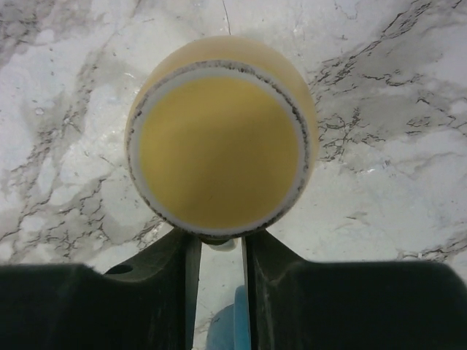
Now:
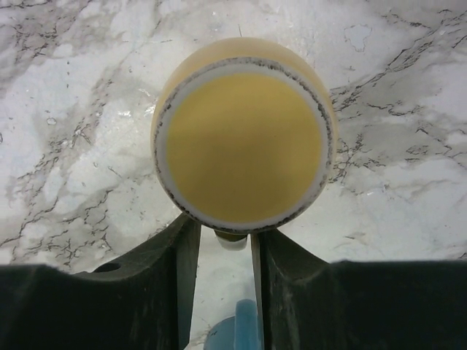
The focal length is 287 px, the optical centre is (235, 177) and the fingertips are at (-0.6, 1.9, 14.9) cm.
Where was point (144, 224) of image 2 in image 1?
[140, 213]
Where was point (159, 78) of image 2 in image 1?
[144, 60]
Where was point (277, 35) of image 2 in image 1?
[263, 6]
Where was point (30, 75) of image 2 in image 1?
[14, 64]
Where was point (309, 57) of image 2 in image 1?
[297, 28]
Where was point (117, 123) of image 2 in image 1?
[105, 110]
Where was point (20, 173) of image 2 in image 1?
[13, 165]
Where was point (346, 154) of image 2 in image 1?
[343, 130]
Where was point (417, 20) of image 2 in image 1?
out of view
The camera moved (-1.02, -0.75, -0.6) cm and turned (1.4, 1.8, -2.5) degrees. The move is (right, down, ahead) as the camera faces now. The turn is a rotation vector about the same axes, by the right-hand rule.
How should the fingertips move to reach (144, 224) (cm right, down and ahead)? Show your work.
Same point in image 1: (140, 213)
Lens distortion: small
Corrected for the turn = (140, 213) rotated by (-1.4, -1.8, 2.5) degrees = (128, 216)
Parallax in x = 128 − 144 = -16 px
Pixels from centre = 128 − 235 = -107 px
Depth = (focal length × move right − pixels from centre × move ahead) ÷ parallax = (287 × (-1.02) − (-107) × (-0.6)) ÷ (-16) = (-292.74 − 64.2) ÷ (-16) = -356.94 ÷ (-16) = 22.3 cm
Right of the camera = (x − centre x) × depth ÷ focal length = (144 − 235) × 22.3 ÷ 287 = -7.1 cm
Down from the camera = (y − centre y) × depth ÷ focal length = (224 − 177) × 22.3 ÷ 287 = 3.7 cm
From the fingertips = (right, down, depth) − fingertips = (-7.1, 3.7, 22.3) − (-0.6, 1.9, 14.9) = (-6.5, 1.8, 7.4) cm
Between the fingers? no
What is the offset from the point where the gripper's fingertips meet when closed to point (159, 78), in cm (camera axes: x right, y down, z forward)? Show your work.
Same point in image 1: (144, 60)
Lens distortion: small
Corrected for the turn = (144, 60) rotated by (-1.4, -1.8, 2.5) degrees = (140, 63)
Parallax in x = 140 − 159 = -19 px
Pixels from centre = 140 − 235 = -95 px
Depth = (focal length × move right − pixels from centre × move ahead) ÷ parallax = (287 × (-1.02) − (-95) × (-0.6)) ÷ (-19) = (-292.74 − 57) ÷ (-19) = -349.74 ÷ (-19) = 18.4 cm
Right of the camera = (x − centre x) × depth ÷ focal length = (159 − 235) × 18.4 ÷ 287 = -4.9 cm
Down from the camera = (y − centre y) × depth ÷ focal length = (78 − 177) × 18.4 ÷ 287 = -6.3 cm
From the fingertips = (right, down, depth) − fingertips = (-4.9, -6.3, 18.4) − (-0.6, 1.9, 14.9) = (-4.3, -8.2, 3.5) cm
Between the fingers? no
